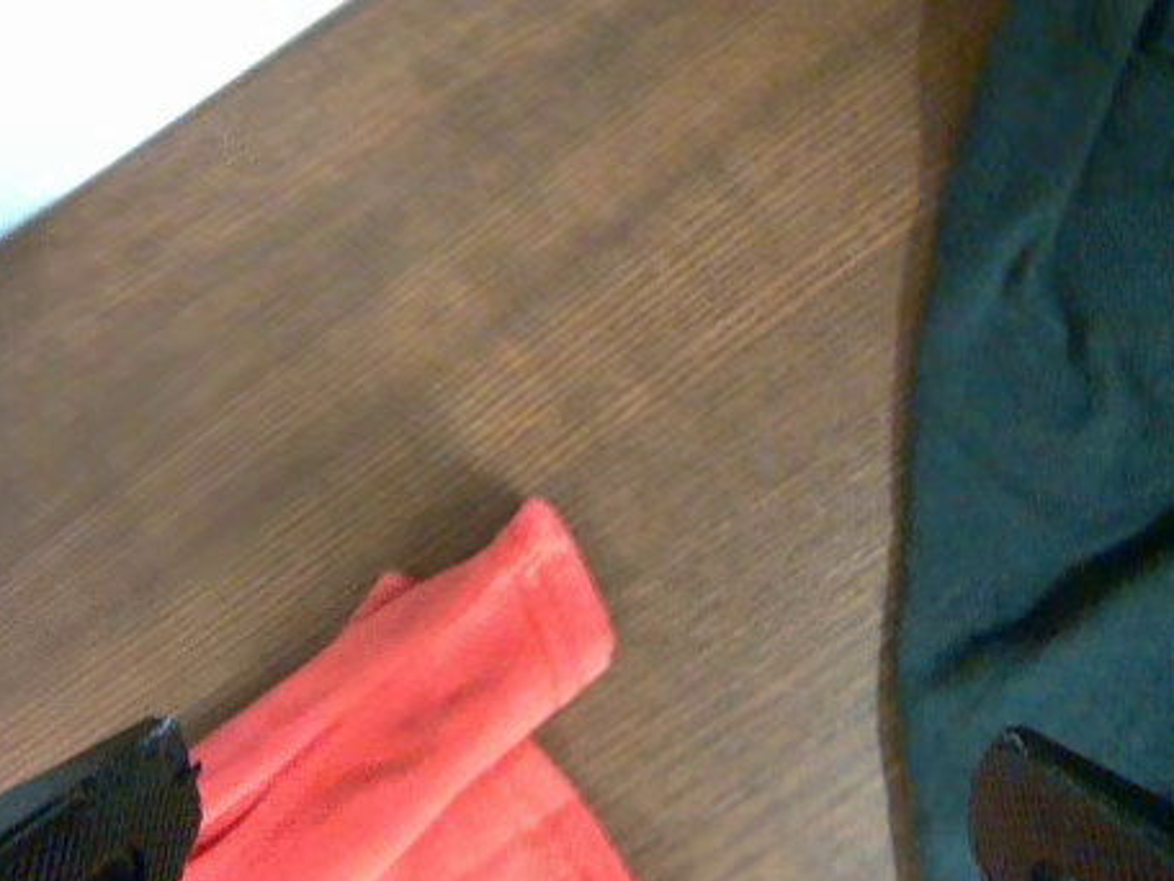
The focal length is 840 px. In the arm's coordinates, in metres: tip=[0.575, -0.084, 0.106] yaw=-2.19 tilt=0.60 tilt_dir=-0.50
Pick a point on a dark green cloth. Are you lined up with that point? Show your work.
Dark green cloth: pixel (1159, 555)
Going straight down, the gripper lands at: (620, 678)
Error right in the image ~ 0.126 m
Error up in the image ~ 0.030 m
Image right, in the arm's axes = (cos(yaw), sin(yaw)) = (cos(-2.19), sin(-2.19)) = (-0.580, -0.814)
Image up, in the arm's axes = (-sin(yaw), cos(yaw)) = (0.814, -0.580)
Move = error right * image right + error up * image up = 0.126 * (-0.580, -0.814) + 0.030 * (0.814, -0.580) = (-0.049, -0.120) m
New position = tip + move = (0.575, -0.084) + (-0.049, -0.120) = (0.526, -0.204) m
Distance to move = sqrt((-0.049)**2 + (-0.120)**2) = 0.130 m
Lined up (within 0.02 m)? 0.130 >= 0.02, so no
